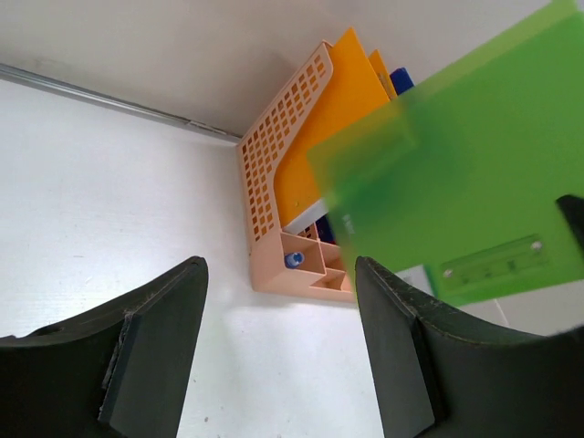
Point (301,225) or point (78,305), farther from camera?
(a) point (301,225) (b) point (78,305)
a
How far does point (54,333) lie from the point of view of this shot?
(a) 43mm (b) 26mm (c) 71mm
c
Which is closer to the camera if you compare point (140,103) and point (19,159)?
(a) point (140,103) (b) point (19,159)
b
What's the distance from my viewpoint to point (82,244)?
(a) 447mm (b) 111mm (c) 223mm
a
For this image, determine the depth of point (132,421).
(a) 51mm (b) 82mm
b
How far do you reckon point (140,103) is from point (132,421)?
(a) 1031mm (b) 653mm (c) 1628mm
b
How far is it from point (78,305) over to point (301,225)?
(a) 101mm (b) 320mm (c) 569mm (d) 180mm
b
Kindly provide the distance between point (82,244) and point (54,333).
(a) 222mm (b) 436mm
b
